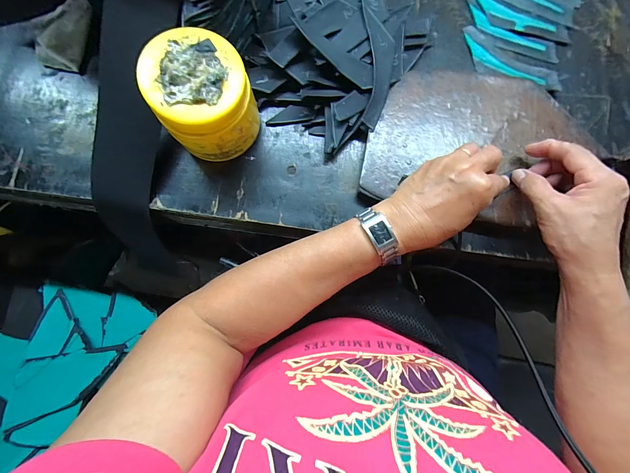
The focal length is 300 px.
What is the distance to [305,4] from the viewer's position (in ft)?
1.121

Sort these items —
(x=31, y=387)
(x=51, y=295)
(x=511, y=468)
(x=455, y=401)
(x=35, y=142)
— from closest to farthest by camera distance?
(x=511, y=468)
(x=455, y=401)
(x=35, y=142)
(x=31, y=387)
(x=51, y=295)

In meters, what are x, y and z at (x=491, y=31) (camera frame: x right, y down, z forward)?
(0.222, -0.258, 0.378)

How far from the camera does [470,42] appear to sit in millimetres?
377

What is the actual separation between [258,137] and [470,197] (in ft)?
0.786

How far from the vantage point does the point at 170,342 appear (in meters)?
0.232

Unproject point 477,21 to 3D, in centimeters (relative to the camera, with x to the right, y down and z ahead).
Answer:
(20.6, -27.2, 38.2)

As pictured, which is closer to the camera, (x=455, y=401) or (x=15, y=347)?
(x=455, y=401)

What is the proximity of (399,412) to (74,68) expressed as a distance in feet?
1.618

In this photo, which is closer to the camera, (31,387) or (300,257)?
(300,257)

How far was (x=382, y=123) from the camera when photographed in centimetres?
34.3

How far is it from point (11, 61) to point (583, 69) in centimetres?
70.2

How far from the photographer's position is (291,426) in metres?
0.171

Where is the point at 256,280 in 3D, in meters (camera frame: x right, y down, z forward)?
(-0.053, 0.039, 0.268)

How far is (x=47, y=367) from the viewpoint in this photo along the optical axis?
0.470 m

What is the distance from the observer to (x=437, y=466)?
16.4 centimetres

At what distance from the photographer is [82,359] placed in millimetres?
479

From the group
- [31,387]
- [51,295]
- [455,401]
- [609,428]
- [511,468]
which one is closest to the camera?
[511,468]

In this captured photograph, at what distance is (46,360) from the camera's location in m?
0.481

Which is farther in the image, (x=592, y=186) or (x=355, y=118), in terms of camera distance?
(x=355, y=118)

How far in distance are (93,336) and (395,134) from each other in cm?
56.5

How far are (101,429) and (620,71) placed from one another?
62.2 centimetres

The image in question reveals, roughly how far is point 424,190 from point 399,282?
145 millimetres
